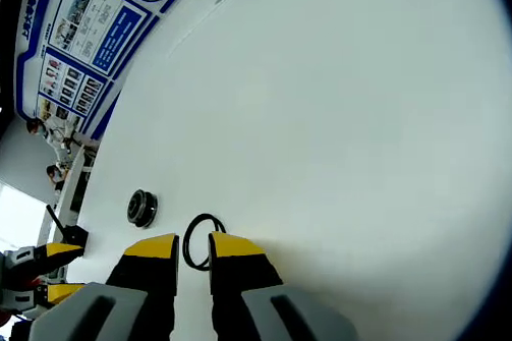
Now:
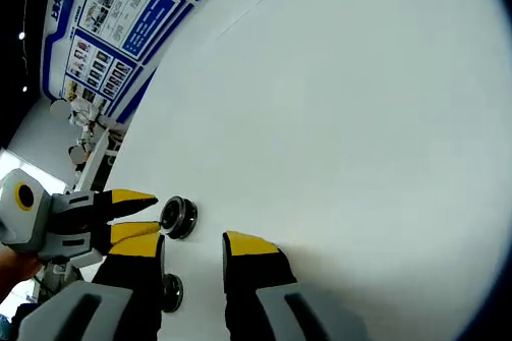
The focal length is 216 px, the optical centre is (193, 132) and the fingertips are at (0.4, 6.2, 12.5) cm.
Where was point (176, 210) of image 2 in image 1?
[138, 201]
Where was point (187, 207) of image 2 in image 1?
[148, 197]
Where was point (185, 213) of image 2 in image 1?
[145, 203]
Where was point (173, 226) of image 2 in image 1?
[137, 215]
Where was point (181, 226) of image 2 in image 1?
[144, 214]
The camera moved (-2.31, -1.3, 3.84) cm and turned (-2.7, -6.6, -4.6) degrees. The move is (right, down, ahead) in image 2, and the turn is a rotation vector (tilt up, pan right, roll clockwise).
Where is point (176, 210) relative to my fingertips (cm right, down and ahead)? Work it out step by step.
In image 1: (138, 201)
Lens distortion: small
Corrected for the turn = (138, 201) rotated by (2.7, 6.6, 4.6) degrees = (160, 185)
Shift in y = 185 - 210 = -25 px
Pixels from centre = 185 - 132 = 53 px
Depth = (focal length · move down - pixels from centre · move ahead) / shift = (216 · (-1.3) - 53 · 3.84) / (-25) = (-280.8 - 203.52) / (-25) = -484.32 / (-25) = 19.4 cm
Right of the camera ≈ -1.6 cm
Down from the camera ≈ 7.3 cm
Offset = (right, down, depth) - fingertips = (-1.6, 7.3, 19.4) - (0.4, 6.2, 12.5) = (-2.0, 1.1, 6.9) cm
Would closing now pinch that exact spot? no
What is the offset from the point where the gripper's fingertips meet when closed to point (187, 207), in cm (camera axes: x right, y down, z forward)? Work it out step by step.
In image 1: (148, 197)
Lens distortion: small
Corrected for the turn = (148, 197) rotated by (2.7, 6.6, 4.6) degrees = (169, 182)
Shift in y = 182 - 207 = -25 px
Pixels from centre = 182 - 132 = 50 px
Depth = (focal length · move down - pixels from centre · move ahead) / shift = (216 · (-1.3) - 50 · 3.84) / (-25) = (-280.8 - 192) / (-25) = -472.8 / (-25) = 18.9 cm
Right of the camera ≈ -0.5 cm
Down from the camera ≈ 6.8 cm
Offset = (right, down, depth) - fingertips = (-0.5, 6.8, 18.9) - (0.4, 6.2, 12.5) = (-0.9, 0.6, 6.4) cm
Would closing now pinch that exact spot? no
